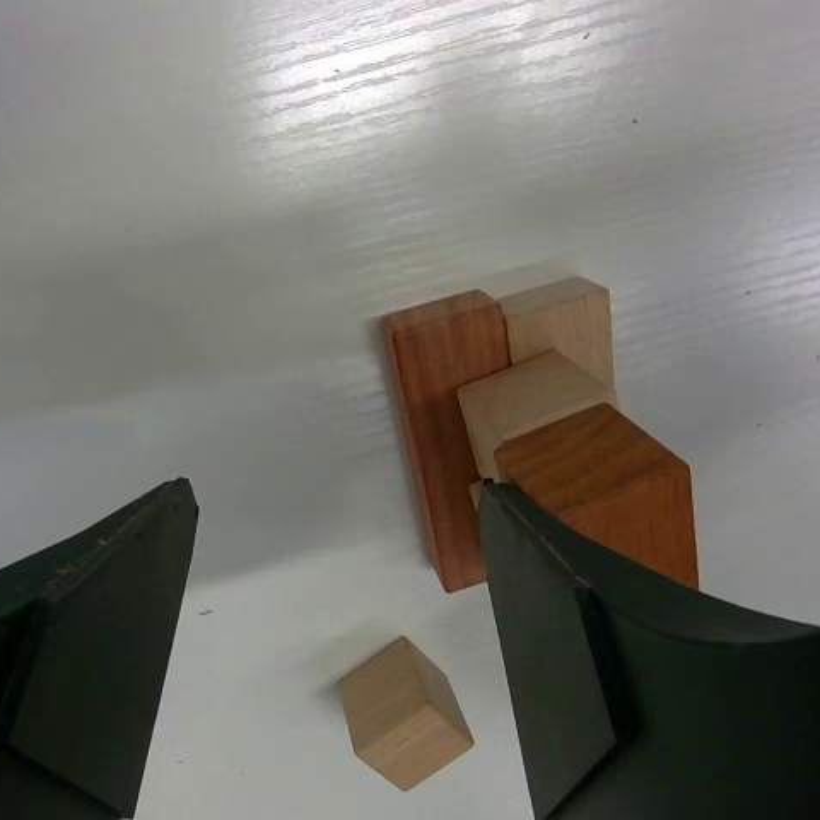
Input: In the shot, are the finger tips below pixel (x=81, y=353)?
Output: yes
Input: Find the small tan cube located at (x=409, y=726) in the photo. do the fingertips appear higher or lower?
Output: higher
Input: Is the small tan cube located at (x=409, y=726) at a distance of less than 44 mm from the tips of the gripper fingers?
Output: no
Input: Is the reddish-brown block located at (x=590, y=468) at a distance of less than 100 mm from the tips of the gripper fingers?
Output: yes
